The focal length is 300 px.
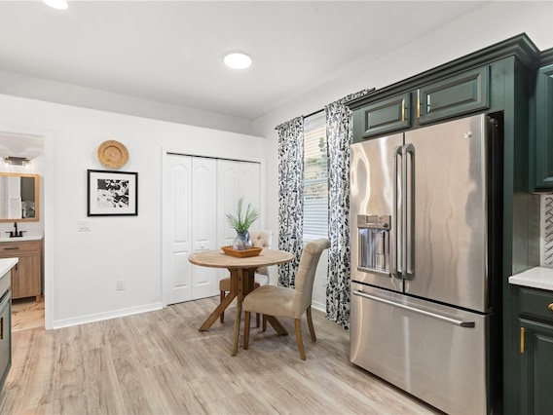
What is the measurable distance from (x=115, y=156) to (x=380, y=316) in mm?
3284

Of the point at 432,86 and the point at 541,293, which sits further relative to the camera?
the point at 432,86

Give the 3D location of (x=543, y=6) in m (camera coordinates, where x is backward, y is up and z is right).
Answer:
(-2.08, 1.33, 1.77)

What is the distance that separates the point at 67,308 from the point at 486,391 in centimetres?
381

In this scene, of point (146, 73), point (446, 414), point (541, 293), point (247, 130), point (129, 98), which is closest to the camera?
point (541, 293)

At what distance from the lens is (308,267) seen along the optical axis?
2574 millimetres

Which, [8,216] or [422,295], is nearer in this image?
[422,295]

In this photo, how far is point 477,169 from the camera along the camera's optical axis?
5.90ft

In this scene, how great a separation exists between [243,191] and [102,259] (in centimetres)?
212

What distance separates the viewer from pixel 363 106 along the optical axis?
2.53 meters

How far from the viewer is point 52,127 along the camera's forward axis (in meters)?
3.18

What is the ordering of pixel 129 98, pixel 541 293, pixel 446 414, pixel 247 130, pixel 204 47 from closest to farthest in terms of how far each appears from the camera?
pixel 541 293 < pixel 446 414 < pixel 204 47 < pixel 129 98 < pixel 247 130

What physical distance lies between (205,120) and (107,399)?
3.83m

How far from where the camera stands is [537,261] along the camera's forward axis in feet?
6.75

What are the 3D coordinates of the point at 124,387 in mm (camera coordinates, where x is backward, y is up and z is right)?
(-2148, -1301, -1105)

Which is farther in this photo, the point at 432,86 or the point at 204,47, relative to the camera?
the point at 204,47

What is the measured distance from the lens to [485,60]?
182 centimetres

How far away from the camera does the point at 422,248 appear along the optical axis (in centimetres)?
204

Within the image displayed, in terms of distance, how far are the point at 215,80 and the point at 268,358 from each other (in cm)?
304

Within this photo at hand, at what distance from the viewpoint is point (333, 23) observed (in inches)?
99.8

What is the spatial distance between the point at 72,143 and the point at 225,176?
195 centimetres

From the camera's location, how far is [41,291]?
4202mm

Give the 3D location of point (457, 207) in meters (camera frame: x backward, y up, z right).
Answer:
(-1.88, 0.00, 1.09)
